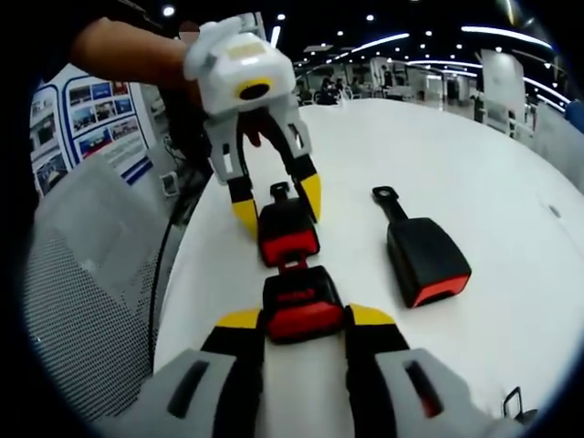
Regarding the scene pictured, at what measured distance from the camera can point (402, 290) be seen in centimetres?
12.1

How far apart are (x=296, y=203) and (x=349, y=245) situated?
0.216ft

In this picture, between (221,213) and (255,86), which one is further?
(221,213)

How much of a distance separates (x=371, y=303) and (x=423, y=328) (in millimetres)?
44

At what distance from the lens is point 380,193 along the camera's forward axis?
0.706 feet

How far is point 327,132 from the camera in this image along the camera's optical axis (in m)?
0.49

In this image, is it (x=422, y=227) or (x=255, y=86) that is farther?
(x=422, y=227)

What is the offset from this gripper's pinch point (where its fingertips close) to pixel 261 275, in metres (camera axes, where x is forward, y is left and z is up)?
(0.039, 0.037, 0.017)

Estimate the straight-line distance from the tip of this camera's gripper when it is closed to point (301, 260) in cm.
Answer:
4.2

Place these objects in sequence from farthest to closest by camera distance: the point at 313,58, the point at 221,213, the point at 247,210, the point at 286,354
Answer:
the point at 313,58 > the point at 221,213 > the point at 247,210 > the point at 286,354

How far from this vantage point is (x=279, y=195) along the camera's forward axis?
24.6 cm

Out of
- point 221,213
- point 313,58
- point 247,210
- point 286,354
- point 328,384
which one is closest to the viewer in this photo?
point 328,384

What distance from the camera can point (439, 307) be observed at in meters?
0.10

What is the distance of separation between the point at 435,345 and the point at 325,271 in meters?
0.10

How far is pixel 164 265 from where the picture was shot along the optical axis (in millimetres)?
202

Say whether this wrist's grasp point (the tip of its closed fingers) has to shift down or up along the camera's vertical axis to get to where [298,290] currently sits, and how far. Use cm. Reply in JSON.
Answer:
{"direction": "up", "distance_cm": 2.0}

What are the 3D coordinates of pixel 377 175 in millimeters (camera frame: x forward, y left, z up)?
(258, -114, 71)

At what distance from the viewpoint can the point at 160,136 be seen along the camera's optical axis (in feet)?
5.36

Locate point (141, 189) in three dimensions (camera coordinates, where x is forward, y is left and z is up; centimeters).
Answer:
(127.9, 139.6, 31.5)

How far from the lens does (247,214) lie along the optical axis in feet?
0.59

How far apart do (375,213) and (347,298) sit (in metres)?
0.10

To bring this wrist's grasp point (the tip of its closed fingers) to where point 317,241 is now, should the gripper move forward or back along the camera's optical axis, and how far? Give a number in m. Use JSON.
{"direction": "forward", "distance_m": 0.036}

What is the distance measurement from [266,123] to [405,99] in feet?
20.19

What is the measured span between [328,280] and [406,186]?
0.18m

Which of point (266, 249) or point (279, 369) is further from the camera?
point (266, 249)

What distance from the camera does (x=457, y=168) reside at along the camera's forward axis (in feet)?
0.79

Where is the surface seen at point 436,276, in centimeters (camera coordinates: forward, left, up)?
(9.4, -8.5, -3.2)
